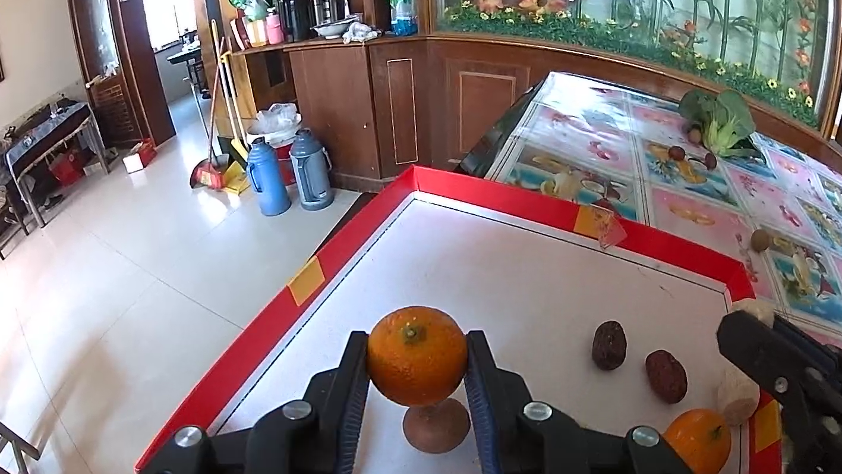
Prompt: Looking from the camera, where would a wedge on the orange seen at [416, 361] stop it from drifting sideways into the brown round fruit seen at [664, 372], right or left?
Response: right

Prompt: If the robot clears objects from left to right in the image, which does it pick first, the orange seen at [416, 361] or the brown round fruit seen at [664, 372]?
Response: the orange

